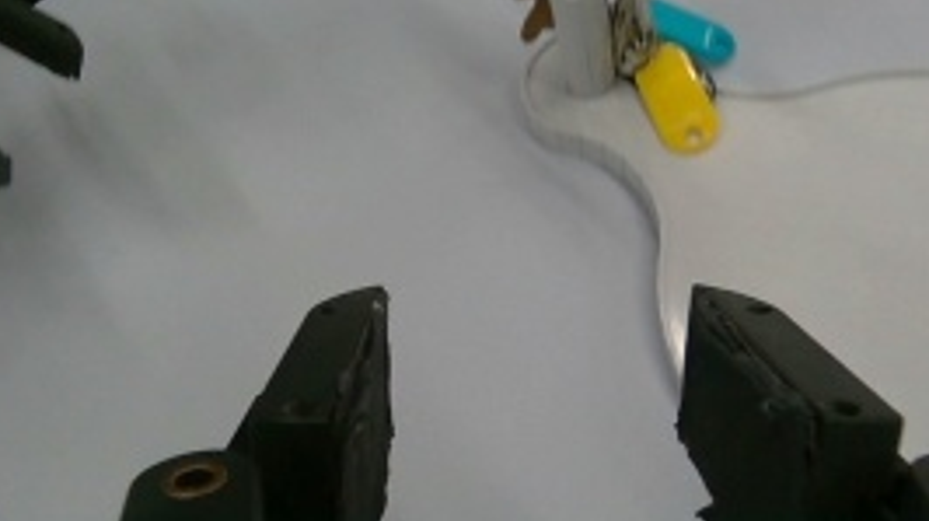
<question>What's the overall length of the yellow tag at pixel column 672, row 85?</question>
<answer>4.2 centimeters</answer>
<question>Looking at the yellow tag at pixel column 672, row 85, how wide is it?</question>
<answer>2.4 centimeters</answer>
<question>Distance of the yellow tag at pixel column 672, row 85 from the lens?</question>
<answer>28.7 centimeters</answer>
